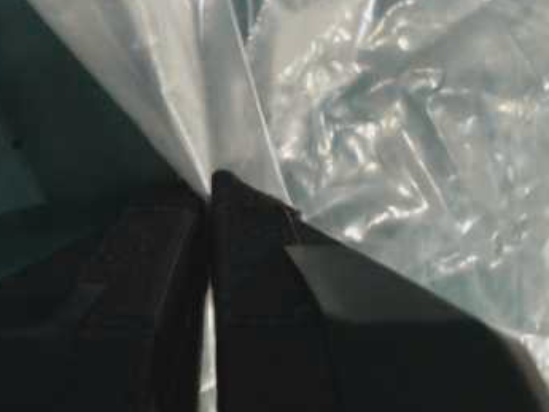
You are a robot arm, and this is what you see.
The z-distance from the camera to the crinkly bag at pixel 432,19 is 18.1 cm.
Seen from the camera, point 26,178 lies at a depth of 12.7 cm.
The camera's distance to point 27,7 comes out to 15.0 cm.
Relative to the camera, point 425,21 sits at a depth of 18.1 cm.
Point 486,252 and the crinkly bag at pixel 432,19 sit about 4.4 cm from each other.
Taking point 201,140 as the reference, point 486,252 is farther away by 2.9 cm.
From the viewpoint of this photo, point 296,72 is 17.0 cm away.
